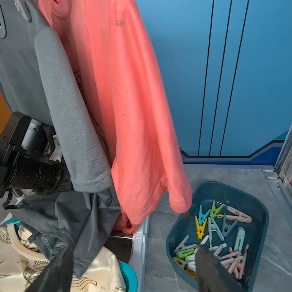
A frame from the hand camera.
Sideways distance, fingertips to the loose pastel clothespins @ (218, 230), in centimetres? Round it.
21 right
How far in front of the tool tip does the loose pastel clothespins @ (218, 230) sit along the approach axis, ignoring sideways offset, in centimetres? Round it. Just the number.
27
